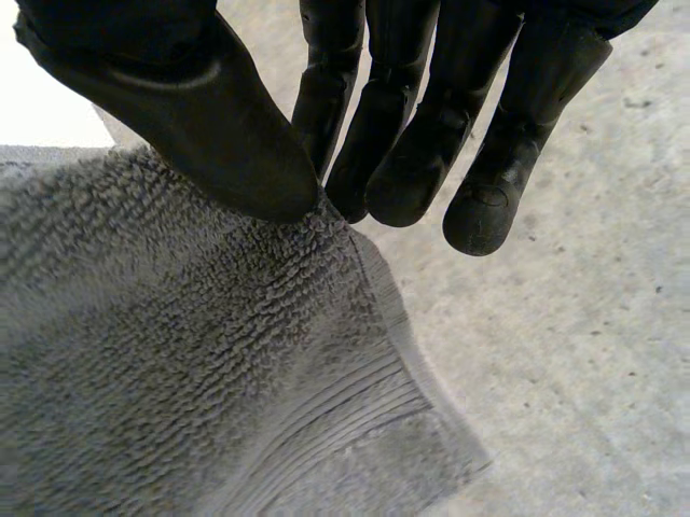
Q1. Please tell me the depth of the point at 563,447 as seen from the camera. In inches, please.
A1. About 17.7 inches from the camera.

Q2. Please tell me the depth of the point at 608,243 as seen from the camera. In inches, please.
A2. About 17.8 inches from the camera.

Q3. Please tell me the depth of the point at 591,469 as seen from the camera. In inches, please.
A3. About 17.2 inches from the camera.

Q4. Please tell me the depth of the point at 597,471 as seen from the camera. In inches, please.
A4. About 17.1 inches from the camera.

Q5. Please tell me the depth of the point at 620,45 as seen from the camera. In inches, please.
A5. About 18.4 inches from the camera.

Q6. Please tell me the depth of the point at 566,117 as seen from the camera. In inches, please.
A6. About 19.0 inches from the camera.

